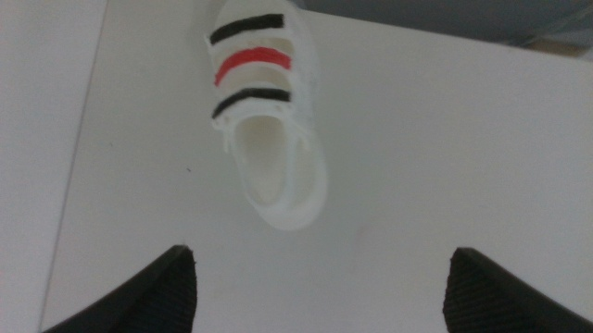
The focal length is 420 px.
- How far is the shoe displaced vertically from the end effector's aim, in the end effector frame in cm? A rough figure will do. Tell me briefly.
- The shoe is 3 centimetres up.
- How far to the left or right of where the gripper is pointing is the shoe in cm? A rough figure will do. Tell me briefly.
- Maybe 2 centimetres to the left.
